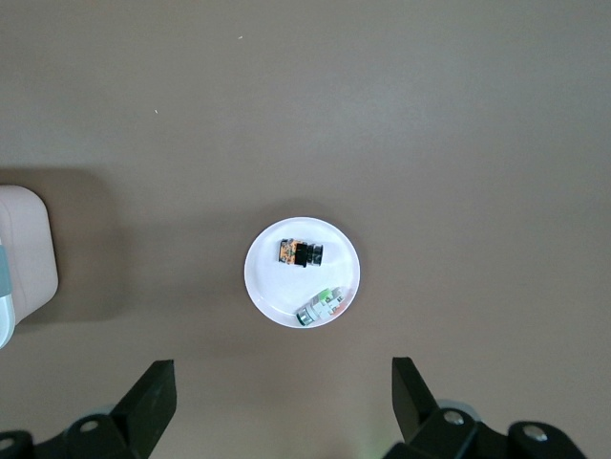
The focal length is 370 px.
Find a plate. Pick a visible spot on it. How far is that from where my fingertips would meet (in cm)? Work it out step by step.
Where the fingertips would meet: pixel (283, 365), depth ≈ 16.4 cm
Plate: pixel (279, 287), depth ≈ 60.8 cm
Forward = object depth − fingertip depth = 60.8 − 16.4 = 44.4 cm
Right of the fingertips ≈ -3.6 cm
Down from the fingertips ≈ 3.3 cm
Total distance = √(forward² + right² + down²) = √(44.4² + (-3.6)² + 3.3²) = 44.7 cm
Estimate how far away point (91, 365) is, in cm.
64.1
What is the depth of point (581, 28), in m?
0.532
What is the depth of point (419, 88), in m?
0.550
